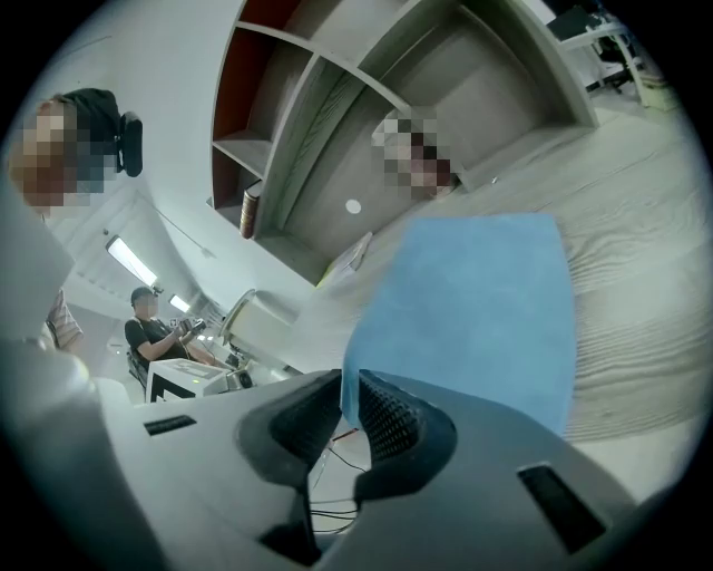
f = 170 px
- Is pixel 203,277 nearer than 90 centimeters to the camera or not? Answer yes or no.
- No.
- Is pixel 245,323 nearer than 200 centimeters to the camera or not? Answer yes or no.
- Yes.
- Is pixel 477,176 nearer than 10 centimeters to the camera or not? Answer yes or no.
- No.
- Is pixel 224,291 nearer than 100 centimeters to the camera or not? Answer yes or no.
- No.
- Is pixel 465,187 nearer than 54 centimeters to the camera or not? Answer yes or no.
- Yes.
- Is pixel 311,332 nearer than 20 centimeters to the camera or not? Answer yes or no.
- No.
